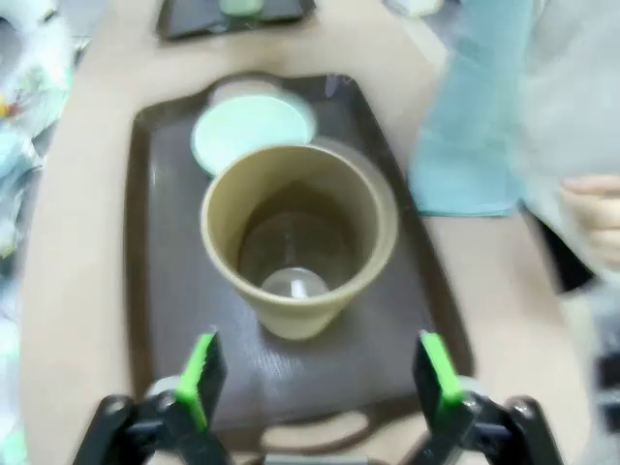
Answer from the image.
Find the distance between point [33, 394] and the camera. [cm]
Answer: 25.0
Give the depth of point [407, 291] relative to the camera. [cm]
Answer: 31.4
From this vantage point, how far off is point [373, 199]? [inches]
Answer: 6.6
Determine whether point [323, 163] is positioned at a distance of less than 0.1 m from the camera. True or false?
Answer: False
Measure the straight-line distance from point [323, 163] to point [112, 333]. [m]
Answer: 0.255
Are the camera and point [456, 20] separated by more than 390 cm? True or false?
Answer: False
